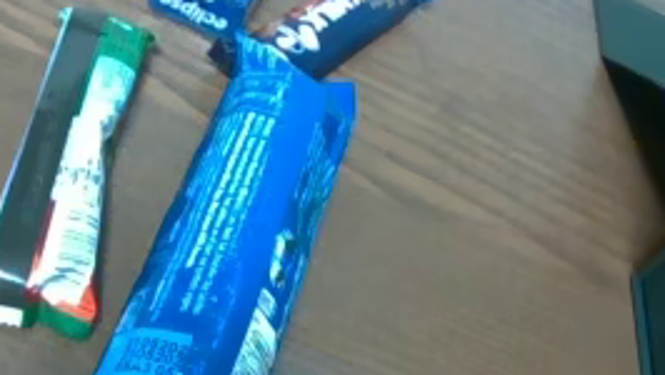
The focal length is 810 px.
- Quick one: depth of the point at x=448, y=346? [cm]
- ~28.2 cm
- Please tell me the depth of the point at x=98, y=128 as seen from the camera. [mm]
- ~255 mm
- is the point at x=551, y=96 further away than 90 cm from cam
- Nope
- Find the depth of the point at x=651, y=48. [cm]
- ~49.3 cm
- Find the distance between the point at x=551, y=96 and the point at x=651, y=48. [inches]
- ~4.4 in
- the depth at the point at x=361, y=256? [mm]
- ~295 mm
